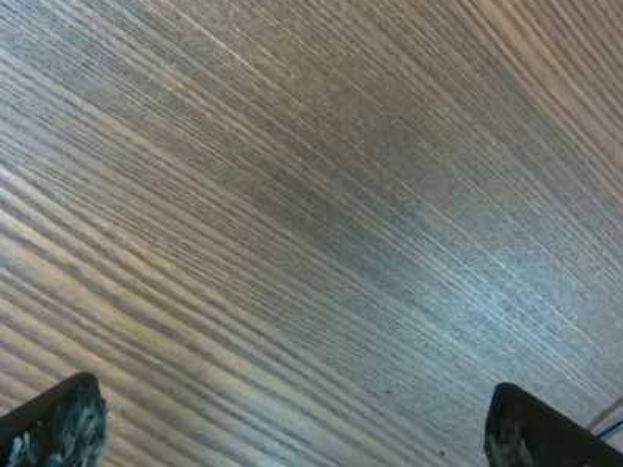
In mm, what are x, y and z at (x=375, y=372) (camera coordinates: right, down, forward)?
(25, 54, 199)

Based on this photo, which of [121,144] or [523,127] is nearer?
[121,144]

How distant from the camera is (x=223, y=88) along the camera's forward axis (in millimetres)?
148

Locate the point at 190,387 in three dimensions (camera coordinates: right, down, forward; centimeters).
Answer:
(-4.3, 5.5, 18.2)

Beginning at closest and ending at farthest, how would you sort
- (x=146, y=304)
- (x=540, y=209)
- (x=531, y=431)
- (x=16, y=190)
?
1. (x=531, y=431)
2. (x=16, y=190)
3. (x=146, y=304)
4. (x=540, y=209)

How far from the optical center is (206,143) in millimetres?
152

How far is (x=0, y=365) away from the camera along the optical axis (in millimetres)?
162

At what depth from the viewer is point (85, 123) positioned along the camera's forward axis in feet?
0.468

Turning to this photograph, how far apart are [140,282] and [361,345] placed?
0.084 metres

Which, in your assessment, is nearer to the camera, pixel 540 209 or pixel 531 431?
pixel 531 431

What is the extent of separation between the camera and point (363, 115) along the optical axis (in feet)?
0.528

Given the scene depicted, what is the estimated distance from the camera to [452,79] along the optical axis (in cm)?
16.3

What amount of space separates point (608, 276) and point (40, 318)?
214mm

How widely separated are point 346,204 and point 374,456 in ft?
0.374

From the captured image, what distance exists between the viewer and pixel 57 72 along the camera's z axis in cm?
13.6

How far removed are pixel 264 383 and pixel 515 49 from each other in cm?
14.4

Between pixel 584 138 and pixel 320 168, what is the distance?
98 mm

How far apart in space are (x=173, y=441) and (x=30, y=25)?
0.146m

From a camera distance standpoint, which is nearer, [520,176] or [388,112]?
[388,112]

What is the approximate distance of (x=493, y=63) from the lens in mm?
165

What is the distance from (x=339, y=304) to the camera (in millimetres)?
184

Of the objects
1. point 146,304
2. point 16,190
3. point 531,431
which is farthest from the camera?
point 146,304

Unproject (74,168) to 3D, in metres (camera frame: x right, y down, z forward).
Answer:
(-0.069, -0.019, 0.146)
